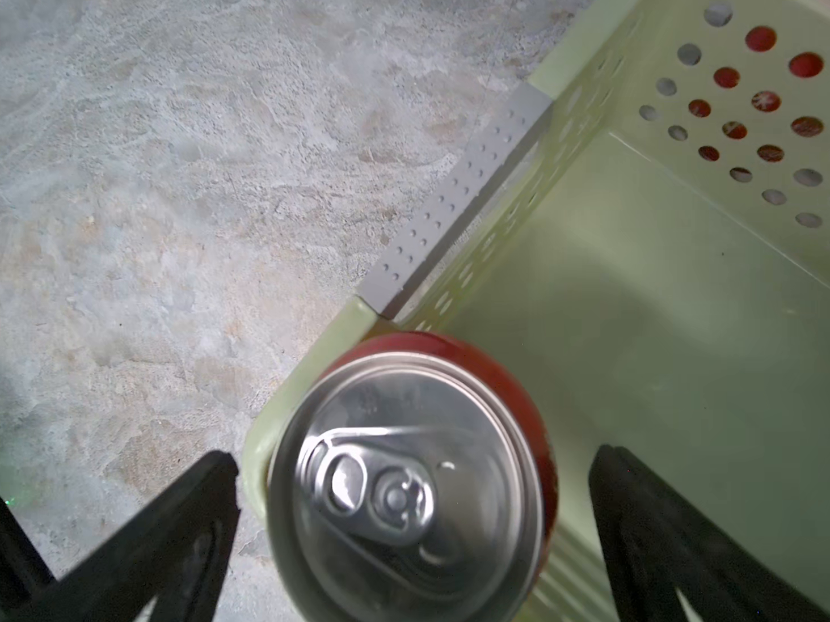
[request] how much do we shift the wrist sideways to center the fingers on the basket @ (x=798, y=168)
Reply in plain English.
[reply] Taken left-right from the claw, the basket @ (x=798, y=168) is located 5.7 in right.
[request] How far forward of the tool tip is the basket @ (x=798, y=168), along the tool axis? Reply in plain English.
[reply] Ignoring sideways offset, the basket @ (x=798, y=168) is ahead of the fingertips along the approach axis by 3.5 in.
[request] Self-check: in my camera frame, up or down to aim at the basket @ (x=798, y=168)? Reply in plain English.
[reply] To line up on the basket @ (x=798, y=168), the camera view shows the gripper should go up.
